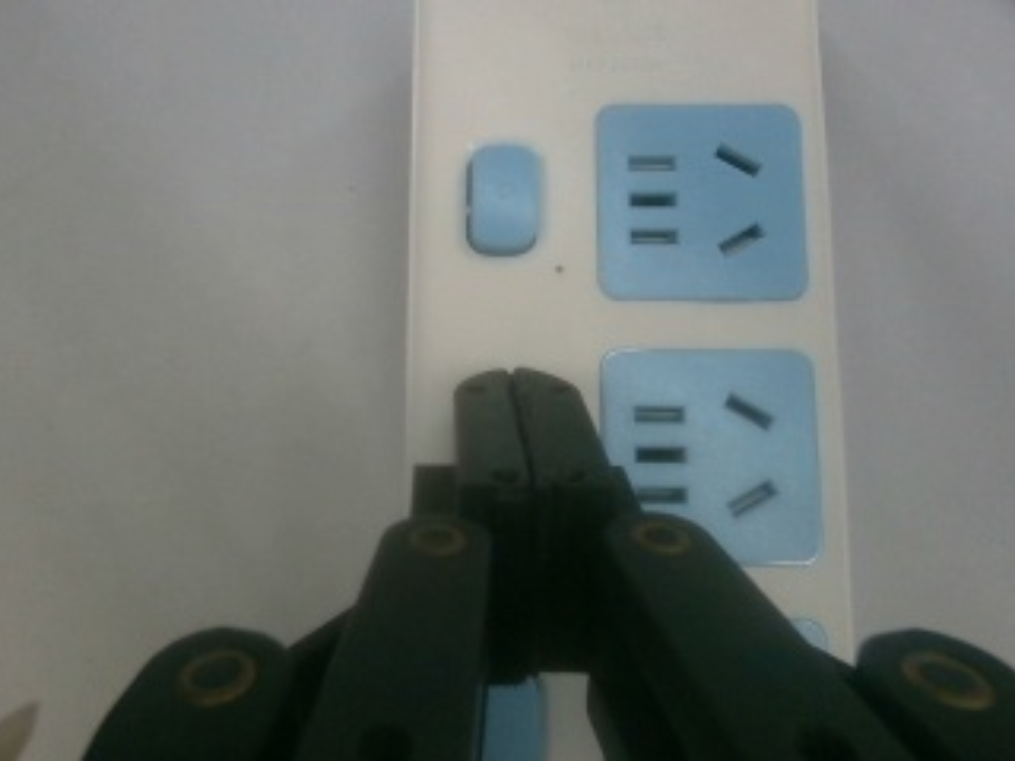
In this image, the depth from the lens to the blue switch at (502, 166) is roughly 12 centimeters.
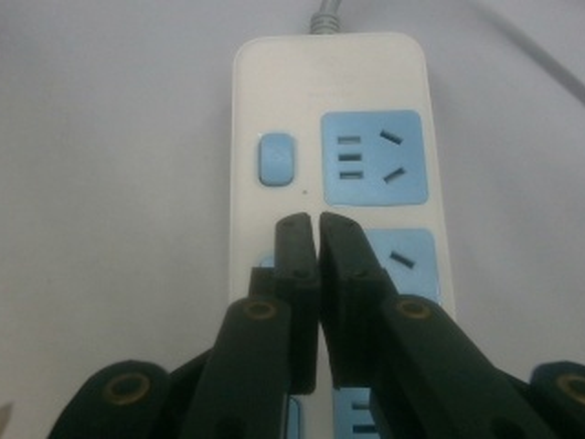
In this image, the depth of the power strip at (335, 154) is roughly 14 centimeters.
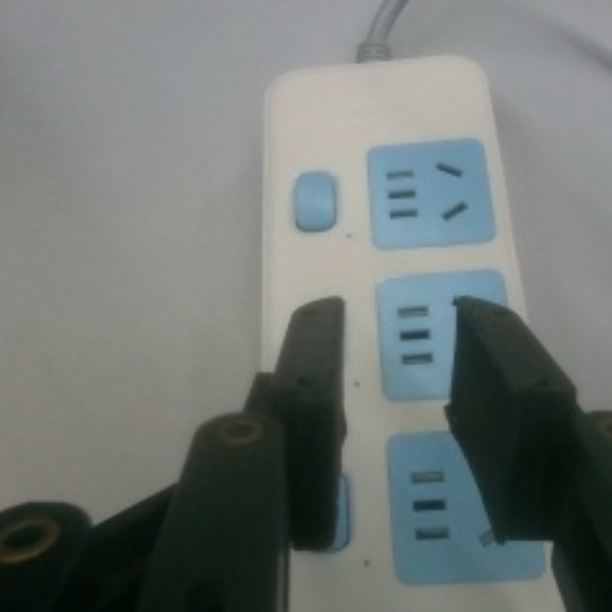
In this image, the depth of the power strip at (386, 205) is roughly 16 centimeters.
